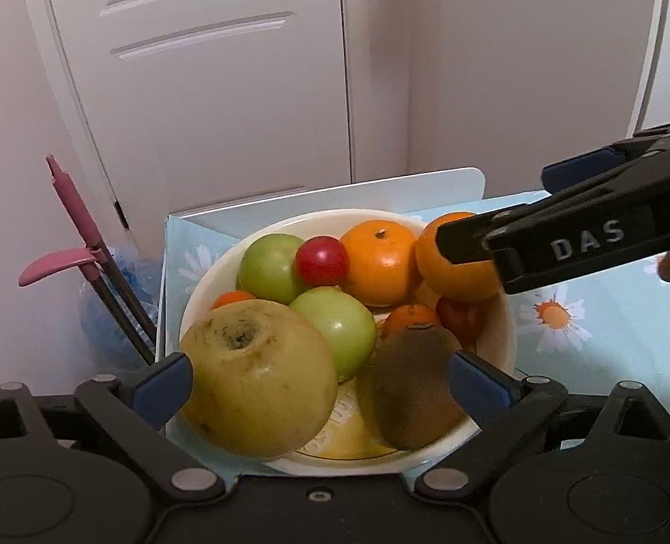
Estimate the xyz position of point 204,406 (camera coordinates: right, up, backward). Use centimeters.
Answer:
(-5.1, -5.3, -15.7)

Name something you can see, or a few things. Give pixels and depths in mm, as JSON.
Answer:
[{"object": "pear", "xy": [260, 379], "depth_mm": 156}]

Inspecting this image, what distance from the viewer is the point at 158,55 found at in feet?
3.16

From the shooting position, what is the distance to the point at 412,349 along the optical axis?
213mm

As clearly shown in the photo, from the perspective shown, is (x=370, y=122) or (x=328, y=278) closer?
(x=328, y=278)

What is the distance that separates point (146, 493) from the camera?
2.15 inches

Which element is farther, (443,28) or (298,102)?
(298,102)

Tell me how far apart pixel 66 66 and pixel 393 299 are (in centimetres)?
114.0

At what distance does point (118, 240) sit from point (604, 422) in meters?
1.48

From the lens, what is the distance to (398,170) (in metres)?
1.42

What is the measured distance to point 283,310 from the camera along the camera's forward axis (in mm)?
182

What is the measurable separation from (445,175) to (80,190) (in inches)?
44.78

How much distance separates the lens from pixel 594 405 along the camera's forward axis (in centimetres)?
8.5

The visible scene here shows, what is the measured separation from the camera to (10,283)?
27.19 inches

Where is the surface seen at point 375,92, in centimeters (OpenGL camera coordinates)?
(12.5, 53.5, -119.3)

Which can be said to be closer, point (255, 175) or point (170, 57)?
point (170, 57)

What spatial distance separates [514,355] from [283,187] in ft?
3.97

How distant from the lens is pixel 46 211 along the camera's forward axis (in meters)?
0.89
